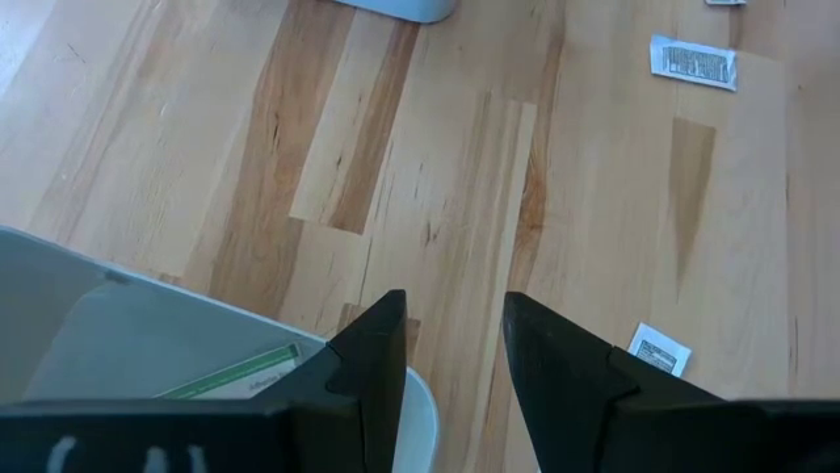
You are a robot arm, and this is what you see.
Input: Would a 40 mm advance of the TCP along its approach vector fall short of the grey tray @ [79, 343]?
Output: yes
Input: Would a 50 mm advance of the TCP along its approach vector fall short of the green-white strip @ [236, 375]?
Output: yes
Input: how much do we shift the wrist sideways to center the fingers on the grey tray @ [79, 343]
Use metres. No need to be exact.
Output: left by 0.19 m
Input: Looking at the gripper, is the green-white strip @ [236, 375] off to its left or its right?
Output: left
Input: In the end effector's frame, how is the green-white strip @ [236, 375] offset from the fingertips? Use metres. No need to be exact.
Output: left by 0.11 m / down by 0.08 m / forward by 0.09 m
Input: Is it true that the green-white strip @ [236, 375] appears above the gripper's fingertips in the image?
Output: no
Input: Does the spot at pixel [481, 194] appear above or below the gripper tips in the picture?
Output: above
